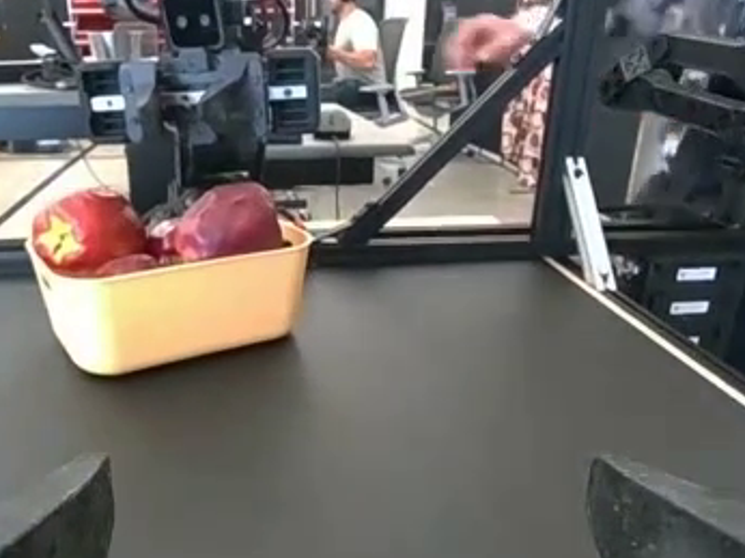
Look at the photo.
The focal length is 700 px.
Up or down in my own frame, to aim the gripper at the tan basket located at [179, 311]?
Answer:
For pointing at the tan basket located at [179, 311], the required vertical shift in the gripper's own frame is down.
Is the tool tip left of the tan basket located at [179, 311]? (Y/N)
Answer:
N
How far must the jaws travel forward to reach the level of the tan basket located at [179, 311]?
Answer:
The tan basket located at [179, 311] is 38.9 cm ahead.
